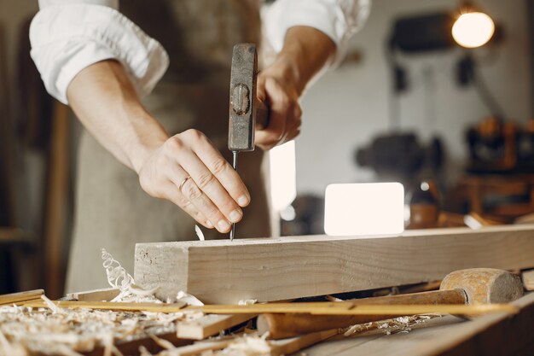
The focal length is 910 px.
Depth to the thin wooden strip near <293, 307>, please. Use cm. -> about 88.5 cm
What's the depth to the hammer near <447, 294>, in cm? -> about 102.3 cm
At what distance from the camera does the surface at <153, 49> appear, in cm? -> about 141.6 cm
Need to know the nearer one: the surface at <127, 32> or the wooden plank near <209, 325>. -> the wooden plank near <209, 325>
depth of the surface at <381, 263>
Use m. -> about 1.158 m
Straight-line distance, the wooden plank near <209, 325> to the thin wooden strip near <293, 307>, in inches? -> about 3.3 in
